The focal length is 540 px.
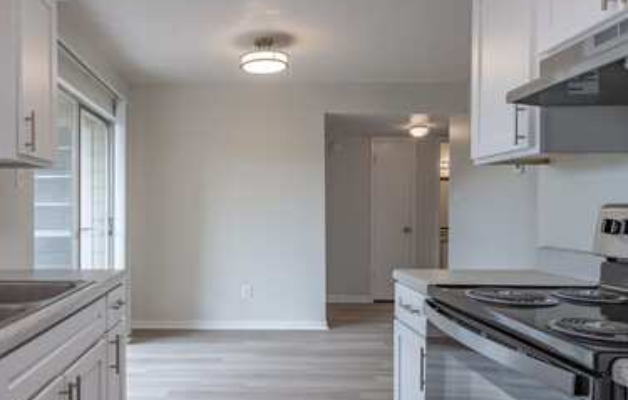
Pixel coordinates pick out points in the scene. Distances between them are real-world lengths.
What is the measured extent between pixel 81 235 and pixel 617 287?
139 inches

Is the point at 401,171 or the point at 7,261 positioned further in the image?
the point at 401,171

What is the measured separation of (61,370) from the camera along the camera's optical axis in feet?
4.93

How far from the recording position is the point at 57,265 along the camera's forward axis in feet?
11.9

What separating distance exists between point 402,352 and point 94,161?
3.28m

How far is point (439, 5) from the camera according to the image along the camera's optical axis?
3530mm

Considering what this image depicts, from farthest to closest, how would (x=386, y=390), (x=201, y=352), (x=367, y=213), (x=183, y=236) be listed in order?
(x=367, y=213)
(x=183, y=236)
(x=201, y=352)
(x=386, y=390)

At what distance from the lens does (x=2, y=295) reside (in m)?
1.90

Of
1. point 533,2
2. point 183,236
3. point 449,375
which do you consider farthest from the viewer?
point 183,236

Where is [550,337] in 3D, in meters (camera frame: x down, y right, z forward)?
(0.29, 0.48, 1.15)

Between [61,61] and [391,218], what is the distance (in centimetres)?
481

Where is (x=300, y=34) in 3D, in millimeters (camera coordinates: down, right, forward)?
(-1186, -110, 3940)

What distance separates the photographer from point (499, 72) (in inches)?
90.2

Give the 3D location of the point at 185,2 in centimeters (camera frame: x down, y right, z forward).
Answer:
(-120, -79, 327)

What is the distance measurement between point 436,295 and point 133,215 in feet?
12.8

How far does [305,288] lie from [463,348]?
3.86 meters

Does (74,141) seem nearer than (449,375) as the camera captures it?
No

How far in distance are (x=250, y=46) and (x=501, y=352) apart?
3389 millimetres

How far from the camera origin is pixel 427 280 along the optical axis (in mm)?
2106

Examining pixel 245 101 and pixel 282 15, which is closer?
pixel 282 15

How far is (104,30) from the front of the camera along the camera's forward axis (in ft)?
12.2

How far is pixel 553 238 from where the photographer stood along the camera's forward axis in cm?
237

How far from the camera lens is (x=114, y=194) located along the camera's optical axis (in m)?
4.87
